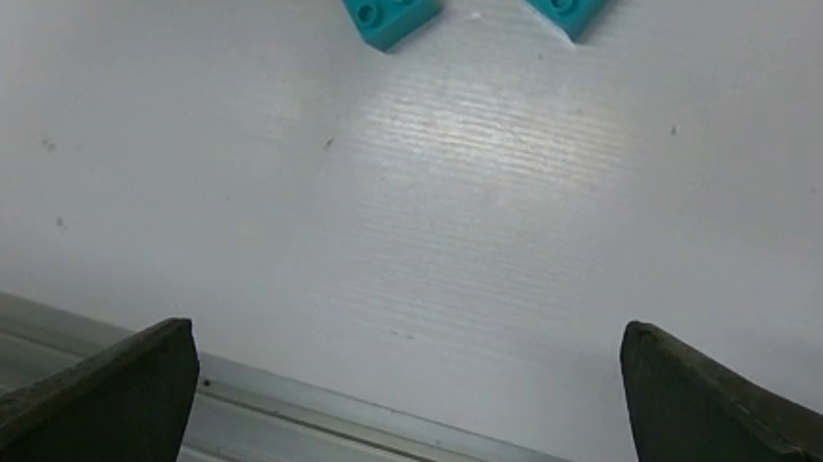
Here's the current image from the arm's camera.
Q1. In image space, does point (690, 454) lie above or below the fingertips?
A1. In the picture, point (690, 454) is below the fingertips.

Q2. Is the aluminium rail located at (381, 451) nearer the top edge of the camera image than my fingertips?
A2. No.

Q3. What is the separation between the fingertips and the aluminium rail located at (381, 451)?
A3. The Euclidean distance from the gripper fingertips to the aluminium rail located at (381, 451) is 20.4 cm.

